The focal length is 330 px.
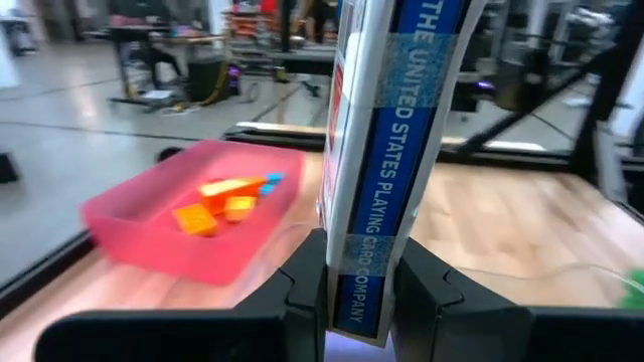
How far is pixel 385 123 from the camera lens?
0.065m

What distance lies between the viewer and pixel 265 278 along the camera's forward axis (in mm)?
367

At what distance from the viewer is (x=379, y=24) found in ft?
0.188

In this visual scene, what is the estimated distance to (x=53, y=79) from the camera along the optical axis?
4.675m

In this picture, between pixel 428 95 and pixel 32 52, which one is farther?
pixel 32 52

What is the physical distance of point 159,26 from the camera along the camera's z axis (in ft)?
13.300

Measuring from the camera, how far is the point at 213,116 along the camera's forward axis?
391.6 centimetres

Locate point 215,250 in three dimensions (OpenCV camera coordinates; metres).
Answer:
(-0.108, 0.065, 0.321)

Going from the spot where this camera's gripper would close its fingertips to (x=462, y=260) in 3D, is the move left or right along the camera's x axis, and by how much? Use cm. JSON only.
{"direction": "right", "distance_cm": 16.0}

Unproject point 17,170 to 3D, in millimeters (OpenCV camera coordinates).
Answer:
(-2343, -109, 2462)

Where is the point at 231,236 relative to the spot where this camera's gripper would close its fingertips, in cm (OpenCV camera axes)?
(-10.2, 3.2, 21.2)

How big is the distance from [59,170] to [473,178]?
3.001m

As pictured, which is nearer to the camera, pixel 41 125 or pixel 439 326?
pixel 439 326

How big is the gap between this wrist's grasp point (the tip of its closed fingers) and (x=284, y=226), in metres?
0.361

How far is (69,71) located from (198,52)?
7.016 ft

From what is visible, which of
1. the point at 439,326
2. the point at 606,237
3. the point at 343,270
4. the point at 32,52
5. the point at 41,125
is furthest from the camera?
the point at 32,52

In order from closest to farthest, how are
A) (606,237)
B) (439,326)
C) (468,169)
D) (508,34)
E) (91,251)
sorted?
(439,326)
(508,34)
(91,251)
(606,237)
(468,169)

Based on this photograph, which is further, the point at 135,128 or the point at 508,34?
the point at 135,128

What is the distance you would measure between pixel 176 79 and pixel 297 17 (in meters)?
3.938

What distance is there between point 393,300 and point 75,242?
0.431 meters

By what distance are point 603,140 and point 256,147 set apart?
635mm

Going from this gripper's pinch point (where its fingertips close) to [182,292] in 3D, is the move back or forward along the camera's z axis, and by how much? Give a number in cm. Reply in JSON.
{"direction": "forward", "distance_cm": 23.1}

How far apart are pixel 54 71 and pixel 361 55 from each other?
658.2 cm

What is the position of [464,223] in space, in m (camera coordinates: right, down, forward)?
(0.205, 0.057, 0.478)

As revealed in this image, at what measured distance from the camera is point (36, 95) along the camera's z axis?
425.1 cm

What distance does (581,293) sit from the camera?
355mm

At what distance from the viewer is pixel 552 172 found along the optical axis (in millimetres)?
653
